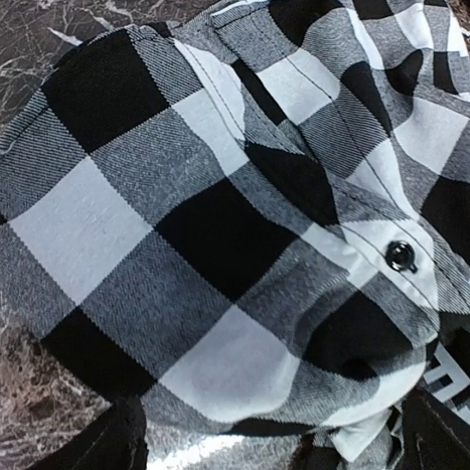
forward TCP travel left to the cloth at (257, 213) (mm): 65
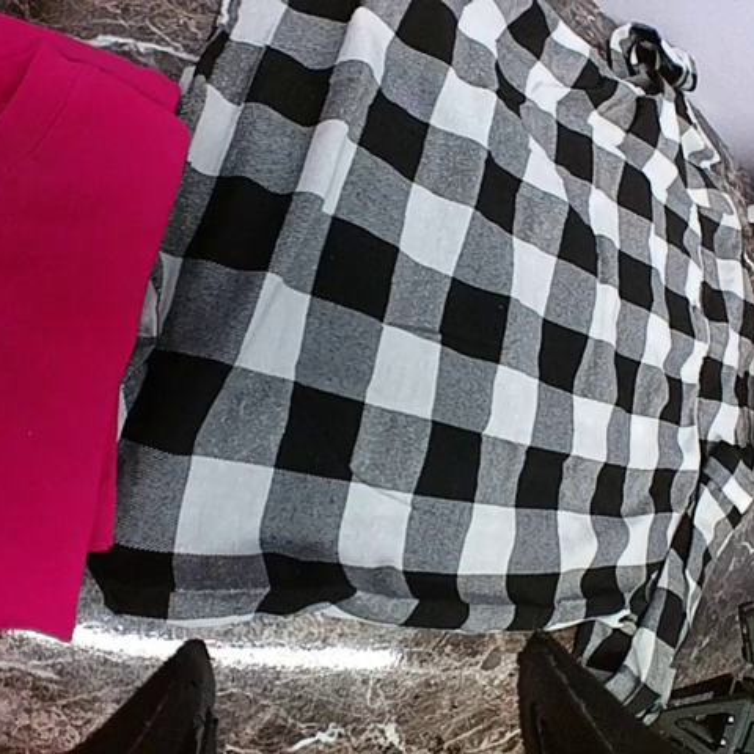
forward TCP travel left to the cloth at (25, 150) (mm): 109
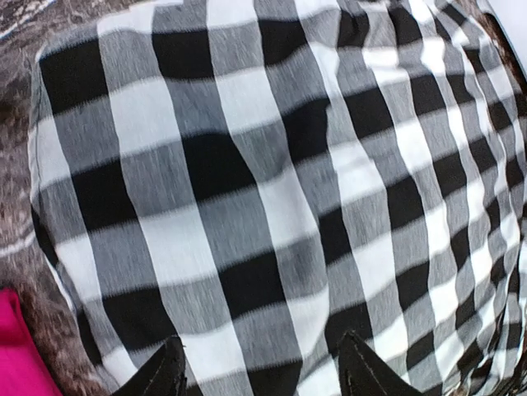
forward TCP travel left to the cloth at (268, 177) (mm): 108
